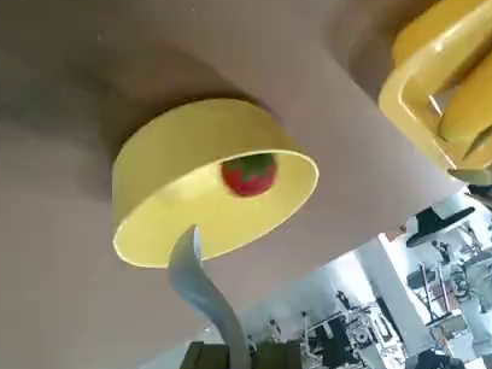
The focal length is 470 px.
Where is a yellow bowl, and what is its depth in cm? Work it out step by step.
Pixel: (173, 158)
Edges: (113, 218), (292, 141)
Apparent span = √((292 - 113)² + (218 - 141)²) = 195 px
Actual span ≈ 9.6 cm
Depth = focal length × actual span / apparent span = 470 × 9.6 / 195 = 23.1 cm
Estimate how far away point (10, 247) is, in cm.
29.4
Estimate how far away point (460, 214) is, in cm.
137.5
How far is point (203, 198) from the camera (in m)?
0.307
